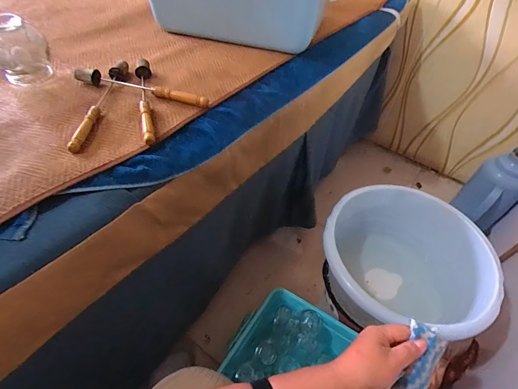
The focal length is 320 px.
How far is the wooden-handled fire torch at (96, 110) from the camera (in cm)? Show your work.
Edge pixels: (126, 61), (73, 153)
Real span ≈ 17.9 cm
Span in pixels = √((126 - 73)² + (153 - 61)²) = 106 px
Depth = focal length · real span / span in pixels = 320 · 17.9 / 106 = 54.0 cm
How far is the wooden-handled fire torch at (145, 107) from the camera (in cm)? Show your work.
Edge pixels: (141, 58), (152, 144)
Real span ≈ 15.1 cm
Span in pixels = √((152 - 141)² + (144 - 58)²) = 87 px
Depth = focal length · real span / span in pixels = 320 · 15.1 / 87 = 55.5 cm
